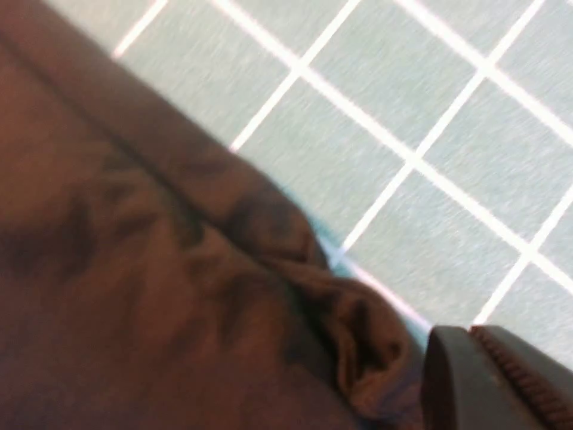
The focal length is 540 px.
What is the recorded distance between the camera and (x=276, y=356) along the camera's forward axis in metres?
0.152

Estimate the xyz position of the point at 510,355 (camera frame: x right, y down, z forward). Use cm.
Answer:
(3.9, 2.5, 9.5)

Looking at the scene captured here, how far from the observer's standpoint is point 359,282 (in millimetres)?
156

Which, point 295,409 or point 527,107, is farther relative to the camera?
point 527,107

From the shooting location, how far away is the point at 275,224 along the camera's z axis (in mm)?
159

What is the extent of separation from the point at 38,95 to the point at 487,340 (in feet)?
0.449

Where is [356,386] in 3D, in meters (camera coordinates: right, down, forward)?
(0.020, 0.049, 0.154)

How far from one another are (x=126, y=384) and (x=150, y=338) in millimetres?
14

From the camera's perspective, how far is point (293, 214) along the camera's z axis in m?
0.160

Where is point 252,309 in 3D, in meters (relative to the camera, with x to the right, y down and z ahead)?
(-0.010, 0.027, 0.154)

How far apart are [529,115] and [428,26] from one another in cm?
4.3

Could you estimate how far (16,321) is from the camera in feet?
0.498

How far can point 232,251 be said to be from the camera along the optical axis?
156mm

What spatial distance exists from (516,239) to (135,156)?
120 millimetres

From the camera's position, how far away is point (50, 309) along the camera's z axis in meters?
0.153

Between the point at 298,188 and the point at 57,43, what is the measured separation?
0.084 m

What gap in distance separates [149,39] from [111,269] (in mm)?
73

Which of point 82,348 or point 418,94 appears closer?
point 82,348

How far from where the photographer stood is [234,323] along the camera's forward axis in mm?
153

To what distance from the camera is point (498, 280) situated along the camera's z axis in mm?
170
